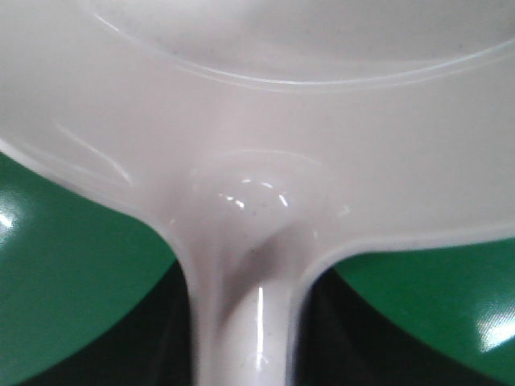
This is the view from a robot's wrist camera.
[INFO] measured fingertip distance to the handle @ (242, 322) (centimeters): 1.8
